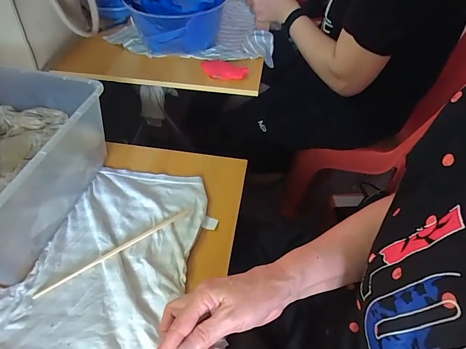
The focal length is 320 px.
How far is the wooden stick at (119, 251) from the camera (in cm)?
43.9
